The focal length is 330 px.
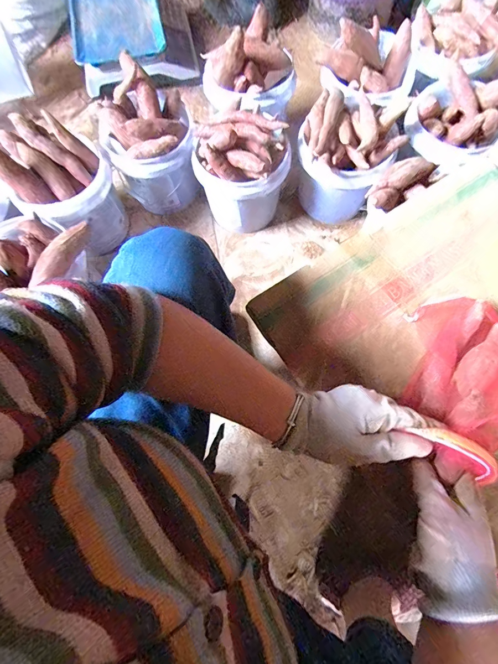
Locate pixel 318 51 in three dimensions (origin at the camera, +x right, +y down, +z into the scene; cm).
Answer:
(21.9, -88.0, 104.5)

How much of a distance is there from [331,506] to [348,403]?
477 millimetres

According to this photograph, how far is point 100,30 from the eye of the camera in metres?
0.96

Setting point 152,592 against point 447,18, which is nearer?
point 152,592

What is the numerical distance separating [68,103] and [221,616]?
1.31 m

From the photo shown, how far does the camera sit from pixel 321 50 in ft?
3.41

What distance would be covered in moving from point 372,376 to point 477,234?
27.3 centimetres

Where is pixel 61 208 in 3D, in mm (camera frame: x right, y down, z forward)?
(-383, -251, 680)

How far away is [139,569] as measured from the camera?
0.19m

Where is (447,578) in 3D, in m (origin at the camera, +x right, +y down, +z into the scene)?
(0.153, 0.190, 0.257)

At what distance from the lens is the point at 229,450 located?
714mm

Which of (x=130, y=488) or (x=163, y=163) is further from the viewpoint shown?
(x=163, y=163)

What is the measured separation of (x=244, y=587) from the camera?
8.84 inches

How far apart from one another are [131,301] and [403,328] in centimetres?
36.0

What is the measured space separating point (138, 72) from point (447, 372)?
0.78 metres

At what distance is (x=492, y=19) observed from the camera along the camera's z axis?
772 millimetres

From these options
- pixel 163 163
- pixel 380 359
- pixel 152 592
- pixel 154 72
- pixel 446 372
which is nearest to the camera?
pixel 152 592

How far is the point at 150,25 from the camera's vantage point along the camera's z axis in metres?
0.93

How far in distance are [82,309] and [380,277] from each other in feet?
1.30

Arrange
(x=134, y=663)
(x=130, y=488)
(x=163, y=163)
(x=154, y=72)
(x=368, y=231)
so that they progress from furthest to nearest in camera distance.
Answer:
(x=154, y=72) → (x=163, y=163) → (x=368, y=231) → (x=130, y=488) → (x=134, y=663)

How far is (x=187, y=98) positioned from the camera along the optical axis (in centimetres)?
100.3

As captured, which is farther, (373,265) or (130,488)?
(373,265)

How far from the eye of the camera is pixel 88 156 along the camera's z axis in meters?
0.72
